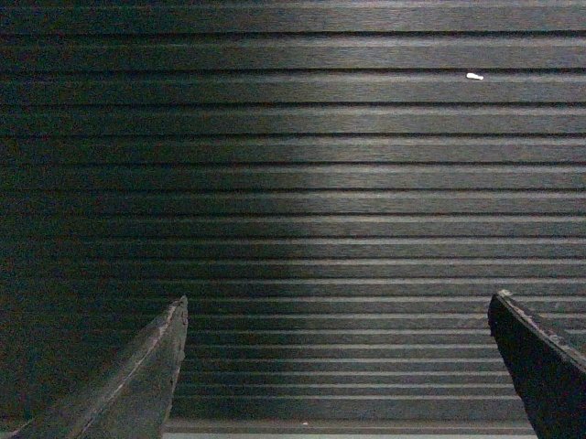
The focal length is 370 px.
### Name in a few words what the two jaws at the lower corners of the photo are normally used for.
Gripping and holding objects

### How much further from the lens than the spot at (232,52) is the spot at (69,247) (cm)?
~7.5 cm

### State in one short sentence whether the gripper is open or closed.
The gripper is open.

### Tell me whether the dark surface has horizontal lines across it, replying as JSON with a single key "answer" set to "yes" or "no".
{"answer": "yes"}

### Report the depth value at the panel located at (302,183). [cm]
~28.7 cm

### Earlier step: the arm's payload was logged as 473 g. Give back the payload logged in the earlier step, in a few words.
473 g

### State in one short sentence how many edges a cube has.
A cube has 12 edges.

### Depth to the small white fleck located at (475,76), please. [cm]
~24.8 cm

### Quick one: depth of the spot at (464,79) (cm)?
~24.9 cm

